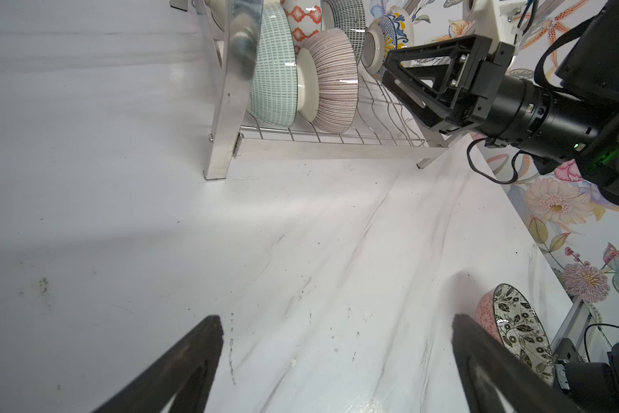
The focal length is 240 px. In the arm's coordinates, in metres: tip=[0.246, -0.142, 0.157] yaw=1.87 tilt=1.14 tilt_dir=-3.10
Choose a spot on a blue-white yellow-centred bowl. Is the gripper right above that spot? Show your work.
Blue-white yellow-centred bowl: at (384, 37)
Spot straight below the gripper: (248, 352)
Offset right in the image ≈ 0.116 m
Offset up in the image ≈ 0.421 m
Image right, in the arm's axes = (cos(yaw), sin(yaw)) = (cos(1.87), sin(1.87)) = (-0.295, 0.956)
Image up, in the arm's axes = (-sin(yaw), cos(yaw)) = (-0.956, -0.295)
Move = offset right × image right + offset up × image up = 0.116 × (-0.295, 0.956) + 0.421 × (-0.956, -0.295) = (-0.437, -0.013) m
Target = tip + move = (0.246, -0.142) + (-0.437, -0.013) = (-0.191, -0.155) m
Distance to move = √((-0.437)² + (-0.013)²) = 0.437 m
Lined up (within 0.02 m)? 0.437 ≥ 0.02, so no
